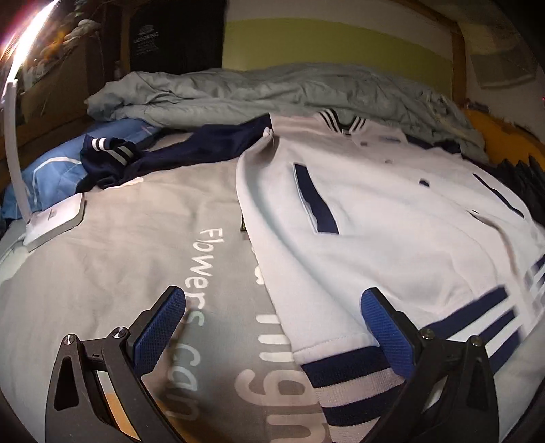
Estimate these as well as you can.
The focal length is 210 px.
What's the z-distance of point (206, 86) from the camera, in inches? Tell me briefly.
The distance from the camera to point (206, 86) is 21.9 in.
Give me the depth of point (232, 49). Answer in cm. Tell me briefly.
Measured from the camera, point (232, 49) is 74.7 cm away.
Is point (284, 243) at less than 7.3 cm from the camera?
no
